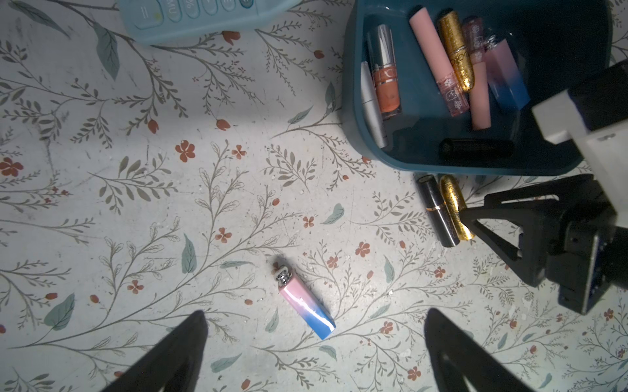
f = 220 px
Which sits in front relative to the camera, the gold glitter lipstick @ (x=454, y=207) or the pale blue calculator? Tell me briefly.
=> Should be the pale blue calculator.
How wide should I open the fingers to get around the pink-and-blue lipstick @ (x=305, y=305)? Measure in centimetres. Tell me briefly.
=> Looks like 2.2cm.
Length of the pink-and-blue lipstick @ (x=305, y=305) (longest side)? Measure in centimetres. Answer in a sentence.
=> It's about 8.2cm long.
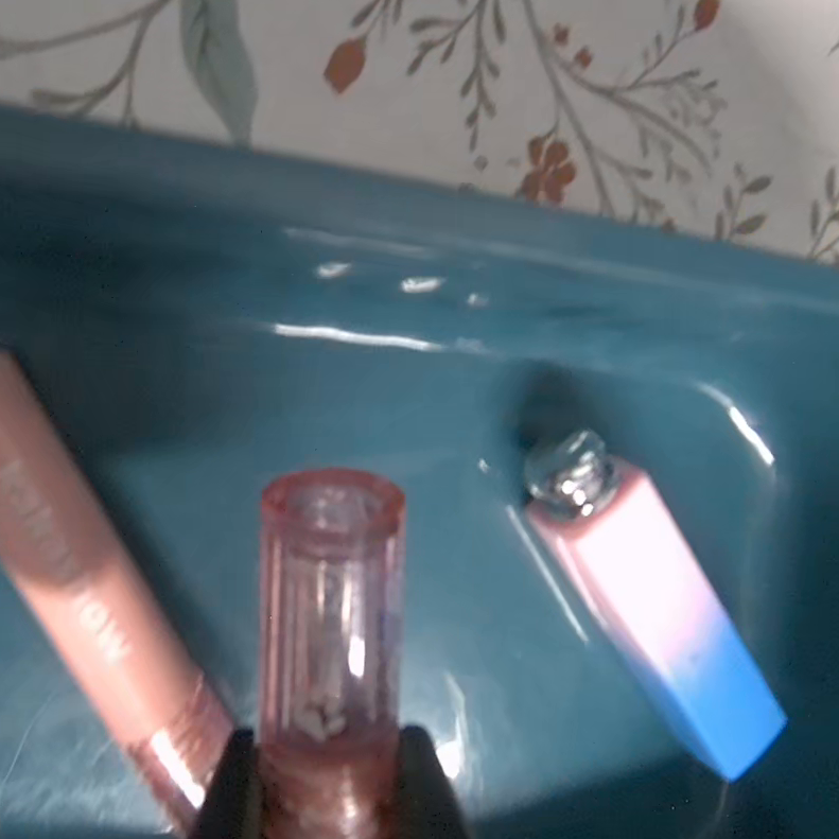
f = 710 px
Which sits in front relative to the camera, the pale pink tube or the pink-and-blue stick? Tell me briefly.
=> Should be the pale pink tube.
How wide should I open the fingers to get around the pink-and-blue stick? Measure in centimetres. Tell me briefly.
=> Looks like 2.1cm.
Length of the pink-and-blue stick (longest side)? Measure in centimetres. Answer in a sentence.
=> It's about 7.7cm long.
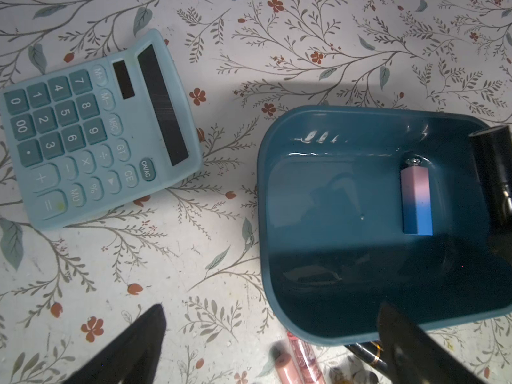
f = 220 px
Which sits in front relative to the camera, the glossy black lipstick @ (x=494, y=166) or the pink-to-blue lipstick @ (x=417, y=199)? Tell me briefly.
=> Should be the glossy black lipstick.
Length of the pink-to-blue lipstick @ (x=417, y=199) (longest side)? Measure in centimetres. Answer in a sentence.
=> It's about 7.8cm long.
